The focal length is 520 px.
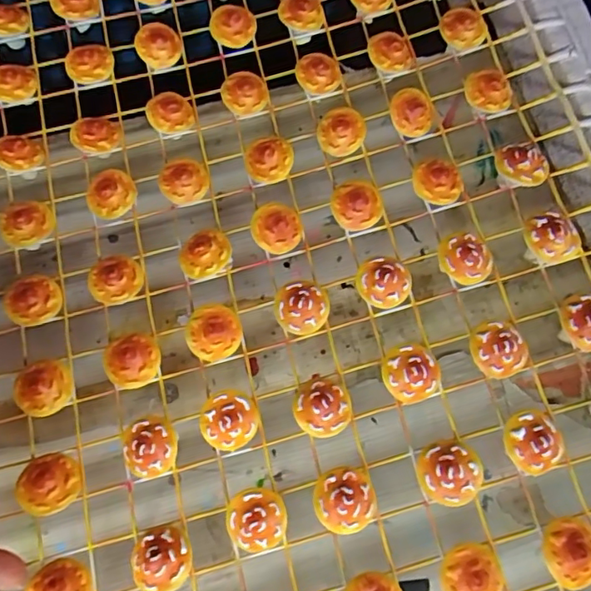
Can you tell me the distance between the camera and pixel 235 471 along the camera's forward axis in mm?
212

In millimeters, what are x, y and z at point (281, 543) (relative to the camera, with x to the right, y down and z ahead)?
(-4, 81, 171)

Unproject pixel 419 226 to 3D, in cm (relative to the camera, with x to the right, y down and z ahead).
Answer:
(5.4, -3.0, 23.0)

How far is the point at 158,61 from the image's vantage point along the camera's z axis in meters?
0.225

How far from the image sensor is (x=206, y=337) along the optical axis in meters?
0.185

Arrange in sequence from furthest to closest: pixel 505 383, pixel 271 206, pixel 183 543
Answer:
pixel 505 383
pixel 271 206
pixel 183 543

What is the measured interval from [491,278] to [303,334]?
0.234 ft

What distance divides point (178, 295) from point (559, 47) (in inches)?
7.36

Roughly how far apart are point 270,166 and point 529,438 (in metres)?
0.134

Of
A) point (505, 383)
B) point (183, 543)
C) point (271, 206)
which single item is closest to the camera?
point (183, 543)

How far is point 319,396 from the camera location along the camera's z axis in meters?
0.175

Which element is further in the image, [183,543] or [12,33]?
[12,33]

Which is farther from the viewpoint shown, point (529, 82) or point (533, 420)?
point (529, 82)

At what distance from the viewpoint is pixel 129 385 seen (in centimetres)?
18.5

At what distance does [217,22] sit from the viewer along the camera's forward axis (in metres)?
0.225

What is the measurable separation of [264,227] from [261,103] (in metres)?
0.058

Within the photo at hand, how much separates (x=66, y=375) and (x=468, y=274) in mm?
148

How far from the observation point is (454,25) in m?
0.214

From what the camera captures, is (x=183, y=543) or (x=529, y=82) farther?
(x=529, y=82)

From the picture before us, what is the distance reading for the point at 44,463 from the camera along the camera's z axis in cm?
17.9

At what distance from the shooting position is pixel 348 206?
0.196 m

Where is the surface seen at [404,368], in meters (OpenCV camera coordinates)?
(0.037, 0.024, 0.176)

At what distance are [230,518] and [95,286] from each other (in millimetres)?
96
